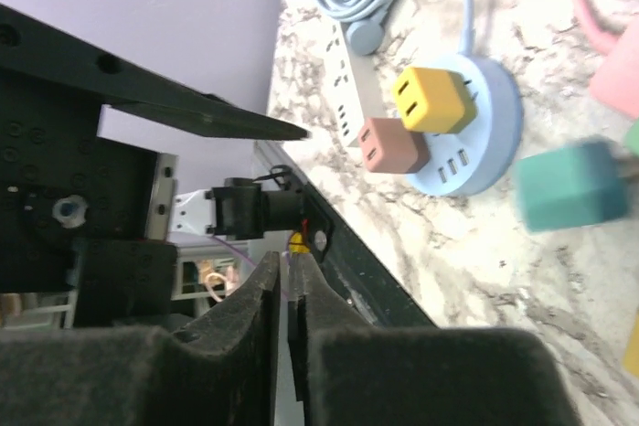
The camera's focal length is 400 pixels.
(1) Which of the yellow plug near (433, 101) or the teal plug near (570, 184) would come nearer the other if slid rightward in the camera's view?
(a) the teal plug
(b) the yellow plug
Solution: b
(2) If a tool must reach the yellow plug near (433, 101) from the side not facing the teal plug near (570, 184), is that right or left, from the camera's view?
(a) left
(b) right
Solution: a
